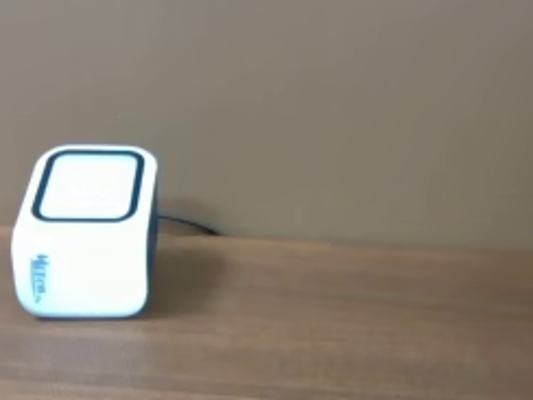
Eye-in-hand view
### Tell me how wide the white scanner located at <84, 226> is. Use centimeters. Answer in JSON.
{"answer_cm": 9.4}

### How much distance separates the camera from the white scanner located at <84, 226> (centimeters)? Answer in JSON.
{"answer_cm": 48.0}

